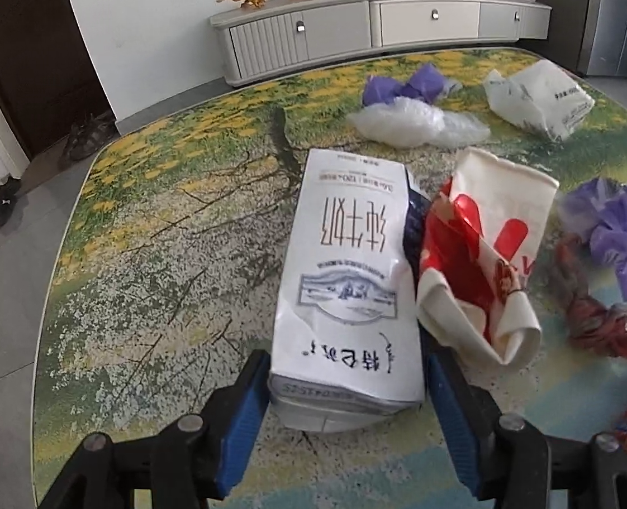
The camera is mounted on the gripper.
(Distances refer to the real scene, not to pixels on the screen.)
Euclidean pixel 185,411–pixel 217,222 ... 119 mm.
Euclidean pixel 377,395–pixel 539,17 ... 2244 mm.
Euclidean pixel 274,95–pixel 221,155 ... 111 mm.
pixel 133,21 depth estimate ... 1118 mm.
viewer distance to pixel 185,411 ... 138 mm.
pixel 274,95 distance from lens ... 331 mm.
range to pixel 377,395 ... 103 mm.
